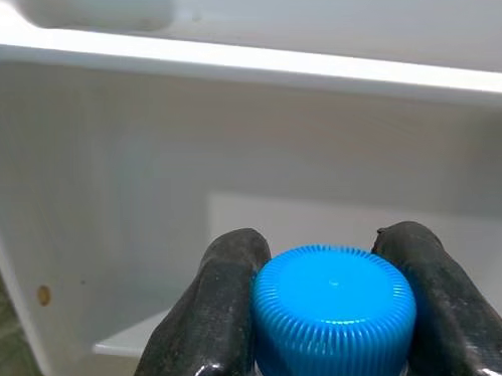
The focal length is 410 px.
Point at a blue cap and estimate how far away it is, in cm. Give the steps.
Position in the image: (334, 311)
Endpoints: (255, 328), (412, 328)
Size in the image = 412 − 255 = 157 px
Physical size ≈ 2.7 cm
Depth = focal length × physical size ÷ size in the image = 410 × 2.7 ÷ 157 = 7.1 cm
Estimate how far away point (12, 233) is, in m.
0.224
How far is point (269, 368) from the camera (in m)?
0.072
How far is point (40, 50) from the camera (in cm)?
17.1
